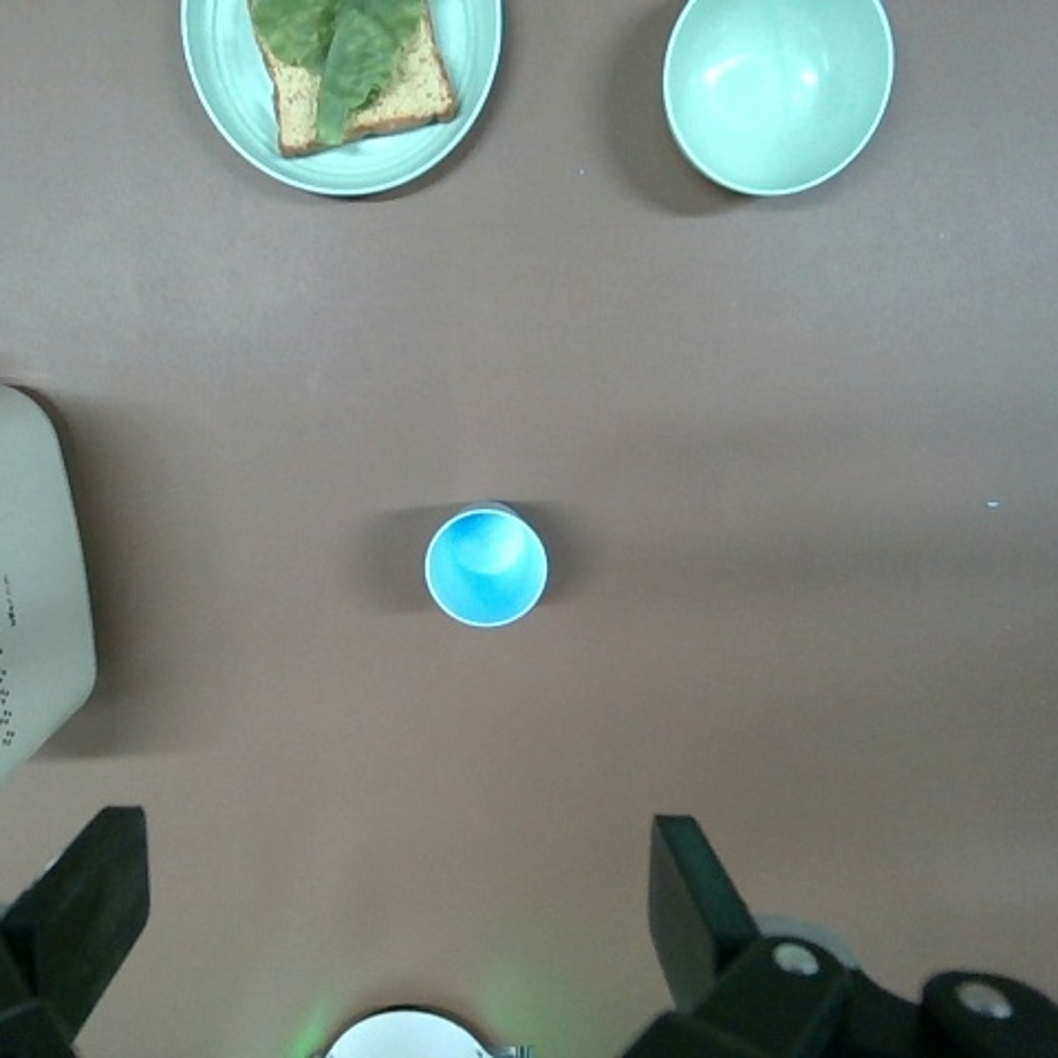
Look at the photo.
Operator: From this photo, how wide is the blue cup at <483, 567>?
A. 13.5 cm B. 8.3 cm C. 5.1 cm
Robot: B
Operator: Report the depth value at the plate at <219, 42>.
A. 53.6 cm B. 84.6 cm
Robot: A
